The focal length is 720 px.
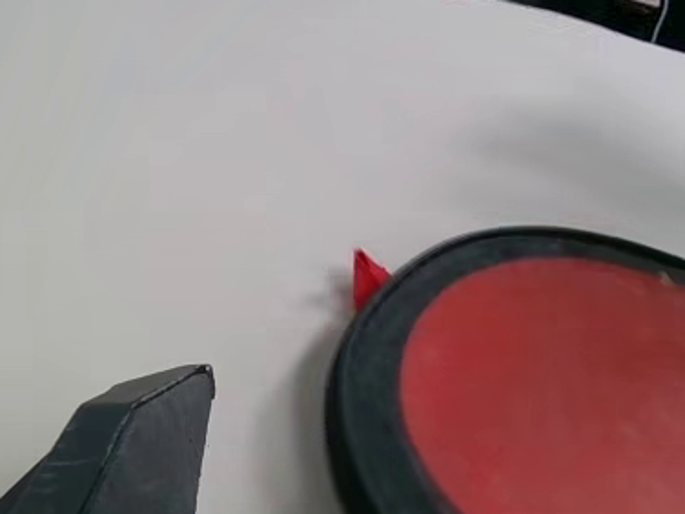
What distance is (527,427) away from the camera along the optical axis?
198mm

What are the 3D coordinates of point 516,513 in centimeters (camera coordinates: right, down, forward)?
(4.3, 6.3, 17.1)

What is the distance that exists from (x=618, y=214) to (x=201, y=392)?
0.961ft

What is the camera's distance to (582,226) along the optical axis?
33.2 centimetres

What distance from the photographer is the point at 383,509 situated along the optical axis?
16.6 cm

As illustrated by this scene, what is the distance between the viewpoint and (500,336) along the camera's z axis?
229 mm

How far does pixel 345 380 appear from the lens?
20.1cm

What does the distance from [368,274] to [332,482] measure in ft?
0.274

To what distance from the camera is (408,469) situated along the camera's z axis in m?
0.177

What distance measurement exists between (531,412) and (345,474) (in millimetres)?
60

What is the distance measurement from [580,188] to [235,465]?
9.66 inches

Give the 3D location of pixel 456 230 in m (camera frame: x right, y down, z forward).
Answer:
(0.050, -0.011, 0.312)

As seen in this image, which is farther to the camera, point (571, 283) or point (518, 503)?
point (571, 283)

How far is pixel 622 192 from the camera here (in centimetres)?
36.4

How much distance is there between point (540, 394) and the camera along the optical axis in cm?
21.0

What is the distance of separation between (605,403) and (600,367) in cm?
1.7

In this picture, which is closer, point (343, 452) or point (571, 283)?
point (343, 452)

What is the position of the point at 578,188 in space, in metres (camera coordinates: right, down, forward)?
(0.120, -0.035, 0.361)

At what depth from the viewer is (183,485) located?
89mm

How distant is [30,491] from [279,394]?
0.479 ft
